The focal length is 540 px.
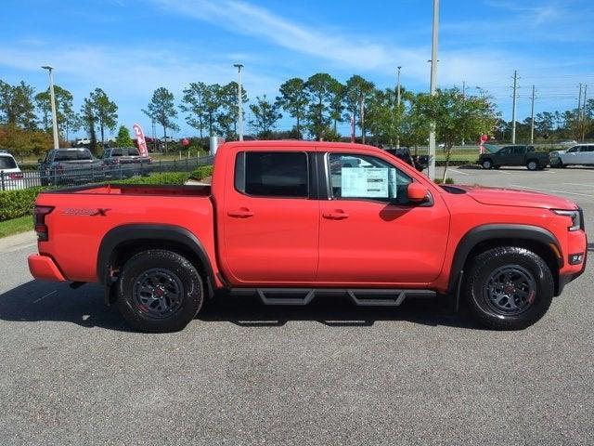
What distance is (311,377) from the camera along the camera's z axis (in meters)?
4.02

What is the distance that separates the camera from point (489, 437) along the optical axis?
10.5ft

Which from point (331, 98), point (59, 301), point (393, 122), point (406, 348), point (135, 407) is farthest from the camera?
point (331, 98)

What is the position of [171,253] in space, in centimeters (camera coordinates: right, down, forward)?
(-114, 27, 488)

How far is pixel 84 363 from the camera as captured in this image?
4.30 metres

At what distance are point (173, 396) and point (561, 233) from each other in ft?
11.8

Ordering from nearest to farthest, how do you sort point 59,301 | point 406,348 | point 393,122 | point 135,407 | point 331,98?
point 135,407
point 406,348
point 59,301
point 393,122
point 331,98

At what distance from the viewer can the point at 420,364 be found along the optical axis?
423 cm

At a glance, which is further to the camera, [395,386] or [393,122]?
[393,122]

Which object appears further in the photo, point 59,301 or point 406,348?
point 59,301

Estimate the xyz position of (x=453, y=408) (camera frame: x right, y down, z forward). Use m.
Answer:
(1.03, 1.22, 3.55)

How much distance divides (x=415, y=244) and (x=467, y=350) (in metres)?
1.00

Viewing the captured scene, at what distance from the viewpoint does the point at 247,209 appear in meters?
4.80

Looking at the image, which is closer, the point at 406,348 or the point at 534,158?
the point at 406,348

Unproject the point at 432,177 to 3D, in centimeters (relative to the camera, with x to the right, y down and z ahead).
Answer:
(515, -172, 2047)

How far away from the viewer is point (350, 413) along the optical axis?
11.5 feet

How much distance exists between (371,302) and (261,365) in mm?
1212

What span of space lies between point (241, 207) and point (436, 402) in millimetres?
2299

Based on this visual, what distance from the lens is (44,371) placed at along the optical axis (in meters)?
4.18

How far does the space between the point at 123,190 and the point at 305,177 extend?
99.0 inches

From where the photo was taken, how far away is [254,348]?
458 centimetres

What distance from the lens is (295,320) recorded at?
532cm

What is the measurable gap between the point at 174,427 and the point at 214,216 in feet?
6.60
